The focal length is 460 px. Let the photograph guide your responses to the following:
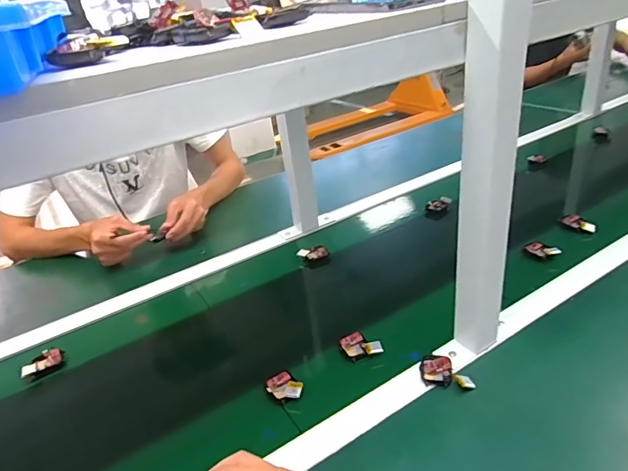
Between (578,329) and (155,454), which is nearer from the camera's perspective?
(155,454)

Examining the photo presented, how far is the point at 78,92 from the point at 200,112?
81 mm

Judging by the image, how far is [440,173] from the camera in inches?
28.99

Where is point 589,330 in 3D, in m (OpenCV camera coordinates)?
(0.363, 0.125, 0.607)

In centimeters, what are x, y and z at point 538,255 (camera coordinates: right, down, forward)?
(36.5, 3.3, 74.6)

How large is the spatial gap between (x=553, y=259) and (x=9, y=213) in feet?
3.42

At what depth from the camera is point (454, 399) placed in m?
0.53

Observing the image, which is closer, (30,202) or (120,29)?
(120,29)

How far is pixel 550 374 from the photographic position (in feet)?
1.78

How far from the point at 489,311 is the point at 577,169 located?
0.96 metres

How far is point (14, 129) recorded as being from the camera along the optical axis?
0.904ft

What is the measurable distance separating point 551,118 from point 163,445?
4.547 ft

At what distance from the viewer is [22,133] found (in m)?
0.28

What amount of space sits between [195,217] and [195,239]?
0.362 feet

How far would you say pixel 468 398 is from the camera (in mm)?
527

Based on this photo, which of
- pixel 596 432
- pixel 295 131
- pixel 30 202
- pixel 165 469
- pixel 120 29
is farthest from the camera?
pixel 30 202

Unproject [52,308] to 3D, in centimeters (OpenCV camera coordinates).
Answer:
(-46.1, 12.8, 80.9)

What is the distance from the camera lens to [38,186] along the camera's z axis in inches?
38.21

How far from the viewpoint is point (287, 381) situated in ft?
1.91

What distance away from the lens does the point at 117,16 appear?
49.7 cm

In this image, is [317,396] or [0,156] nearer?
[0,156]

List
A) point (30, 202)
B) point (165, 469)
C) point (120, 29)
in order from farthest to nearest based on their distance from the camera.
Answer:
point (30, 202)
point (165, 469)
point (120, 29)

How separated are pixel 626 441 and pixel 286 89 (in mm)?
483
